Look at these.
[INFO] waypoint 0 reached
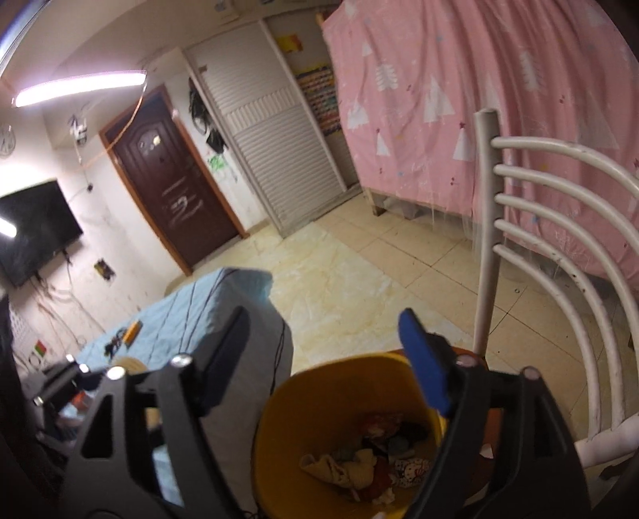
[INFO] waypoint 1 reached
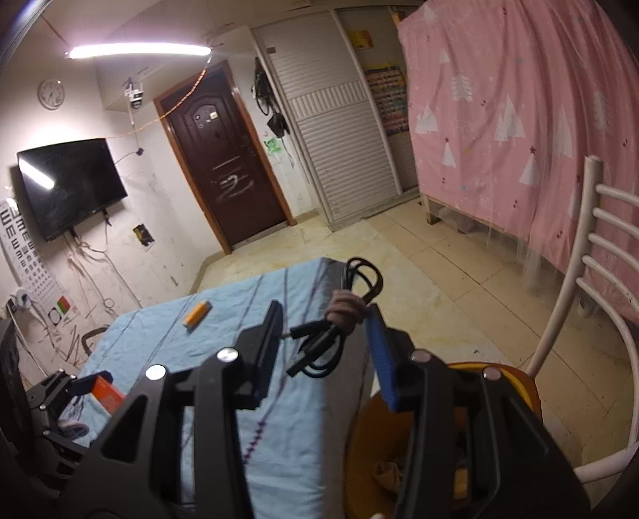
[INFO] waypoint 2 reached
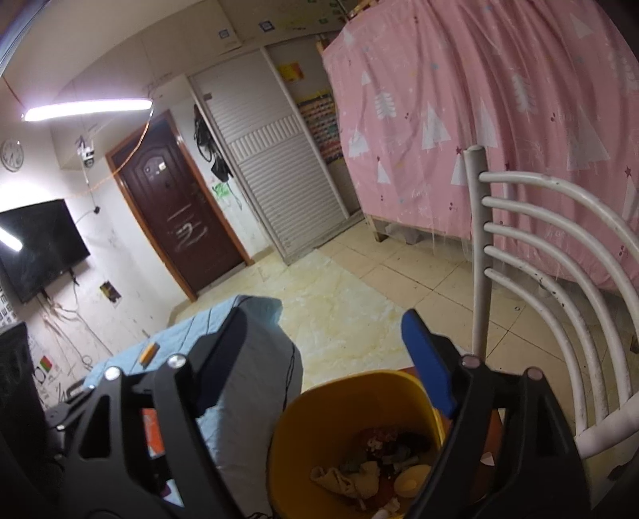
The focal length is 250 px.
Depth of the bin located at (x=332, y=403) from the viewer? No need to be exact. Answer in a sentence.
The camera is 32 cm from the bin located at (x=332, y=403).
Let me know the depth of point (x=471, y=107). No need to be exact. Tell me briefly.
Roughly 74 cm.
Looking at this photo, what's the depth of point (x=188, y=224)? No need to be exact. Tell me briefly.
Close to 245 cm.
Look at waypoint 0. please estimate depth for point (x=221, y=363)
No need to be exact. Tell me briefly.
Around 8 cm.
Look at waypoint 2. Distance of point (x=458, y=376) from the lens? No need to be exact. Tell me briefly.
7 cm from the camera.
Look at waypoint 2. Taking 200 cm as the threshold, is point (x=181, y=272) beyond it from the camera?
yes
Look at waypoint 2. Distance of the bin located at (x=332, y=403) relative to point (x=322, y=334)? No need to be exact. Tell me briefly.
About 103 cm, straight-line.
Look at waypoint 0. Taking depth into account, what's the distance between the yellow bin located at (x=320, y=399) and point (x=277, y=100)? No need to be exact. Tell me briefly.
About 212 cm.
